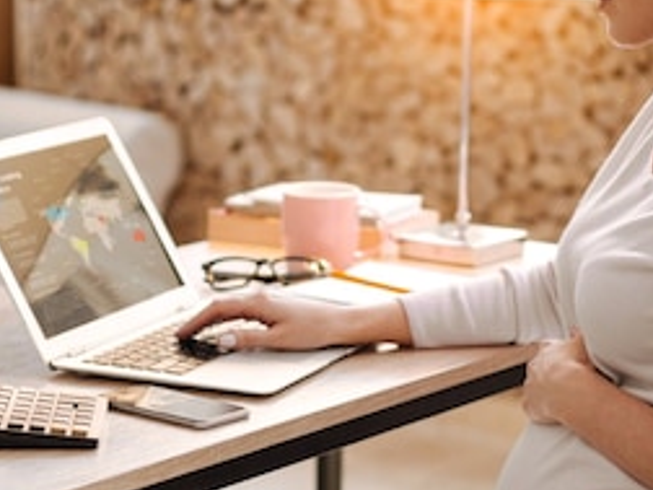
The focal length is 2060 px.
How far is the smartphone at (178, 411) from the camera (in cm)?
204.1
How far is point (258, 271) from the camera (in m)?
2.66
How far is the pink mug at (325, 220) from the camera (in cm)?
274.0
